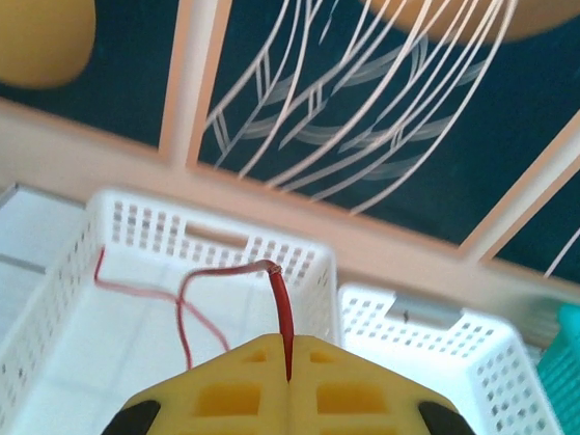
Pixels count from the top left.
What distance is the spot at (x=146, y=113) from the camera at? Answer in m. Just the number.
0.396
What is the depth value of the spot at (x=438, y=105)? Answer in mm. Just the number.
363
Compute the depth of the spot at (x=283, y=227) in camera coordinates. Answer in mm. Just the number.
472
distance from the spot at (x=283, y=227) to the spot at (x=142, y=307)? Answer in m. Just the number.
0.173
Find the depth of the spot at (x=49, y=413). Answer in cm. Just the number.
32.5
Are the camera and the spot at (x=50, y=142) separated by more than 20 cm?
yes
